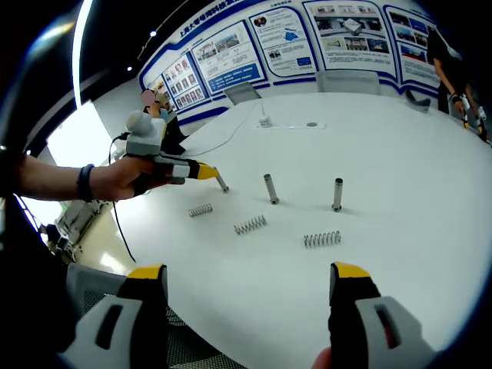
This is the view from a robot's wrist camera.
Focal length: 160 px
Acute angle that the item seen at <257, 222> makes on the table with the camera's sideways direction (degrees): 11
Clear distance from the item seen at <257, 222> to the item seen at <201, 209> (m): 0.08
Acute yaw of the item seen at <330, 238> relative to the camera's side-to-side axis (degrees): 10
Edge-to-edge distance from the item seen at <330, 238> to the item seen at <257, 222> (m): 0.07
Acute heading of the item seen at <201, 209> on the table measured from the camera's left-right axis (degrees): 6
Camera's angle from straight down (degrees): 54
